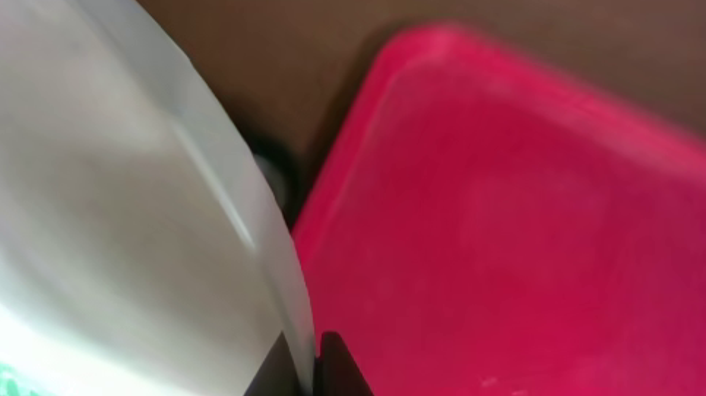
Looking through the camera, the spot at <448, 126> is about 32 centimeters away.
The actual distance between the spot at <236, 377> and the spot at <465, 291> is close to 21 centimeters.
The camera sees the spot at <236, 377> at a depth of 11 centimeters.
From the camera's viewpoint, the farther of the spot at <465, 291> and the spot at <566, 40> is the spot at <566, 40>.
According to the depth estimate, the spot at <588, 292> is 31 centimeters from the camera.
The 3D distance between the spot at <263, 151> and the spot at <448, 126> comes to 12 centimeters.
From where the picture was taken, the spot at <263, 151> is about 29 centimeters away.
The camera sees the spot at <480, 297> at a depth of 30 centimeters.
